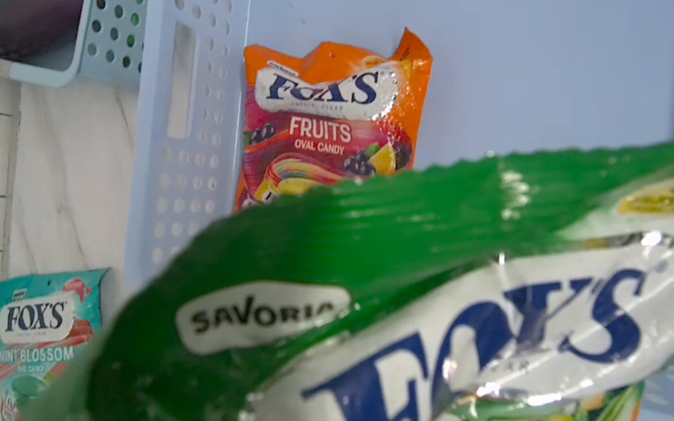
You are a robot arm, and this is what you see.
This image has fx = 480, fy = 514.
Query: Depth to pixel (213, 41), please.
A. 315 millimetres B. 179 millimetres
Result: A. 315 millimetres
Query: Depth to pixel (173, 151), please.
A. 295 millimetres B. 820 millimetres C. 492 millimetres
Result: A. 295 millimetres
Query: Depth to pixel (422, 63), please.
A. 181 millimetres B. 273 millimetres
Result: B. 273 millimetres
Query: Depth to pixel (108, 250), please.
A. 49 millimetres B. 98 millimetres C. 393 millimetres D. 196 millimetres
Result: C. 393 millimetres
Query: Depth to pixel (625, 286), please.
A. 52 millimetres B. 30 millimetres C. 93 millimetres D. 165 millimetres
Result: C. 93 millimetres
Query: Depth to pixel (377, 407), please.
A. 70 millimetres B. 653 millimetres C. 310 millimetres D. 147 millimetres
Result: A. 70 millimetres
